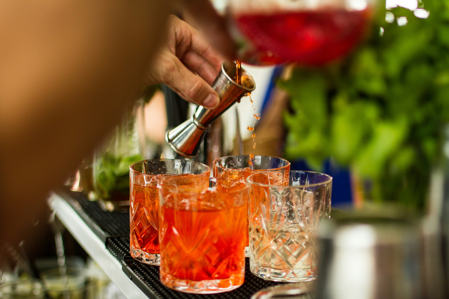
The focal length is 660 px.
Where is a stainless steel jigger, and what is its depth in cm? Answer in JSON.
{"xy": [206, 117], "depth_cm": 70.1}
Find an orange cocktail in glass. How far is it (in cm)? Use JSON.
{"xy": [203, 234], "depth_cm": 54.7}
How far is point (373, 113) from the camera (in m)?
0.446
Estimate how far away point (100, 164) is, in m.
0.829
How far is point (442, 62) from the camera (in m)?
0.467
